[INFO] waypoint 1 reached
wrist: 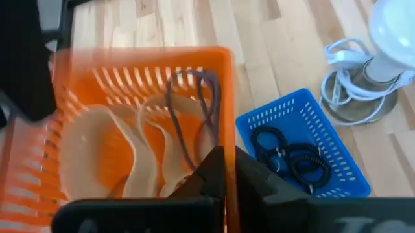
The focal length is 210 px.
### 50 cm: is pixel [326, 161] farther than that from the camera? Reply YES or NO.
NO.

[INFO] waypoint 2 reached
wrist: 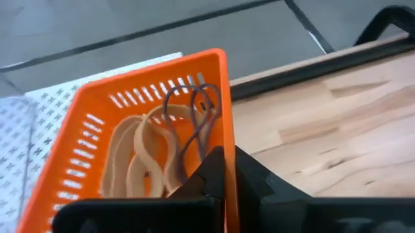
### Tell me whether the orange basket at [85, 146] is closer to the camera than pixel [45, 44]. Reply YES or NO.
YES.

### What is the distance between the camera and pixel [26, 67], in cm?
173.7 cm.

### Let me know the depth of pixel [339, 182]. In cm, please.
28.7 cm.

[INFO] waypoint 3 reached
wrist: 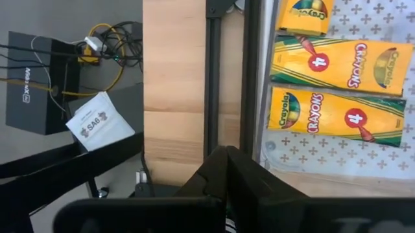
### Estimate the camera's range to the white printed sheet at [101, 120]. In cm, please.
110.3 cm.

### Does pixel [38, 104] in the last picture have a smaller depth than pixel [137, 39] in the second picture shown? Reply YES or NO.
YES.

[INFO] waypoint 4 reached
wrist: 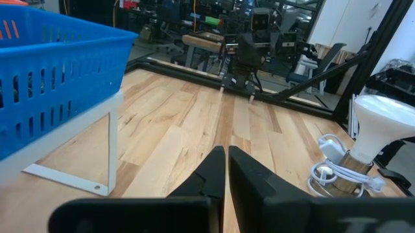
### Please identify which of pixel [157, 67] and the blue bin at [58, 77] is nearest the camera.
The blue bin at [58, 77].

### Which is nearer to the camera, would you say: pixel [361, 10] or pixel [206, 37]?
Pixel [206, 37].

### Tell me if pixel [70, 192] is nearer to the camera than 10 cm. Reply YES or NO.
NO.

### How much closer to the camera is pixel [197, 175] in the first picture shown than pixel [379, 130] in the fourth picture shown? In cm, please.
21.9 cm.

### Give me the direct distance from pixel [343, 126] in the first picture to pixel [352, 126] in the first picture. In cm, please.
1.3 cm.

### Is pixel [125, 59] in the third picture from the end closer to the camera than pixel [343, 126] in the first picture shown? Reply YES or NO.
NO.

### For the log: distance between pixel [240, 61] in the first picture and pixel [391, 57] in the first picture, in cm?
24.3 cm.

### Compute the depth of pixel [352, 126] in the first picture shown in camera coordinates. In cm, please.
31.9 cm.

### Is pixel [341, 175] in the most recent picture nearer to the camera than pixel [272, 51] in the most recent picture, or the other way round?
Pixel [341, 175] in the most recent picture.

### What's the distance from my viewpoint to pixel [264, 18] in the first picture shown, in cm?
41.3 cm.

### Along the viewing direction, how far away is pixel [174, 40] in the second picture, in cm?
176.5 cm.

